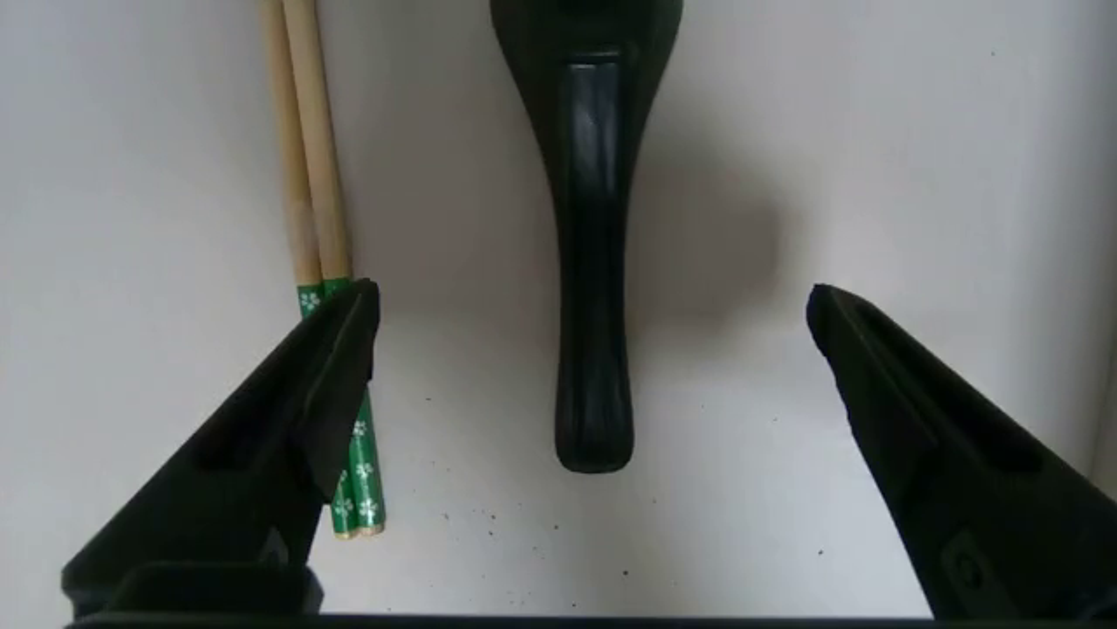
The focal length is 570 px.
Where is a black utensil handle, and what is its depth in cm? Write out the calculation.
Pixel: (596, 400)
Opposite edges: (594, 56), (594, 472)
Size in the image = 472 - 56 = 416 px
Actual size: about 10.8 cm
Distance from the camera = focal length * actual size / size in the image = 570 * 10.8 / 416 = 14.8 cm
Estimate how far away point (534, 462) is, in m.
0.183
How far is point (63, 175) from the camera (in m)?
0.166
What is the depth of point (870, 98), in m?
0.157
